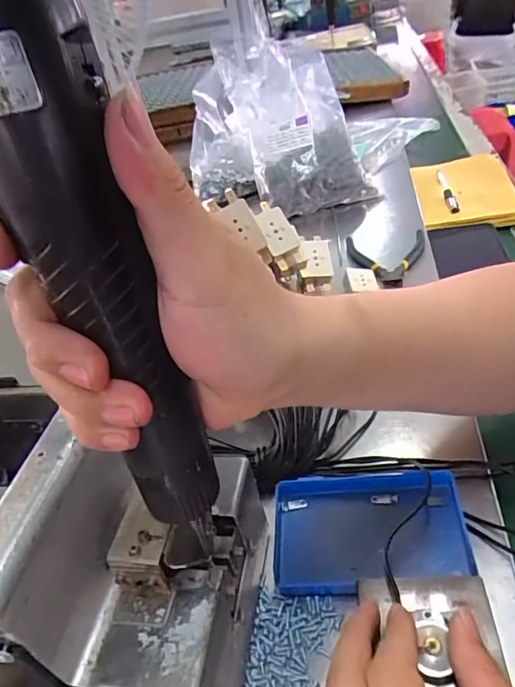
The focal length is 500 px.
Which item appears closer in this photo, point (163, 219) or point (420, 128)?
point (163, 219)

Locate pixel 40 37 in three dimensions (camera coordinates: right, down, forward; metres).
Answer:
(-0.055, -0.078, 0.127)

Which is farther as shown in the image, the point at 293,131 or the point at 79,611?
the point at 293,131

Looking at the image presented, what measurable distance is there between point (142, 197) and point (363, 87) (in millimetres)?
1071

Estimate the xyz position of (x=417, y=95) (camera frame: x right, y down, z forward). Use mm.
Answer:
(359, -557, 1117)

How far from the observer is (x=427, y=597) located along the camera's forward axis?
0.256 metres

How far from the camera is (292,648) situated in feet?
0.891

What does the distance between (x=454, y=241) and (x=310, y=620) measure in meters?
0.641

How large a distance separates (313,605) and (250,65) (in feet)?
3.007

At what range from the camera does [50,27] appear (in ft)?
0.413

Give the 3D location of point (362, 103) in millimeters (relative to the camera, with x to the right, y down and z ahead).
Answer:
(229, -526, 1090)

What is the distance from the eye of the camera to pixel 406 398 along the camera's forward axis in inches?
10.17

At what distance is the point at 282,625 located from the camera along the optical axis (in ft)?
0.921

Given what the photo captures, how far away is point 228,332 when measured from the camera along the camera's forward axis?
0.161m

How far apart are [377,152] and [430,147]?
0.136 metres

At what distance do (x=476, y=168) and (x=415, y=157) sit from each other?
0.169 m

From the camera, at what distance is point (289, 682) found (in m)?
0.260

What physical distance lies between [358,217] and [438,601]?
560 mm

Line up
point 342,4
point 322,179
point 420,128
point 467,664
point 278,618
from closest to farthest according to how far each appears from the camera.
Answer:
1. point 467,664
2. point 278,618
3. point 322,179
4. point 420,128
5. point 342,4

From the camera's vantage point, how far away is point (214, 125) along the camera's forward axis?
2.807 ft

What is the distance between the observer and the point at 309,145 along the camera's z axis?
0.693 m

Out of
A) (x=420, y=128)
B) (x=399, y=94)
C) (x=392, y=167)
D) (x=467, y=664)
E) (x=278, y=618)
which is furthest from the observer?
(x=399, y=94)

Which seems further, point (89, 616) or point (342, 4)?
point (342, 4)
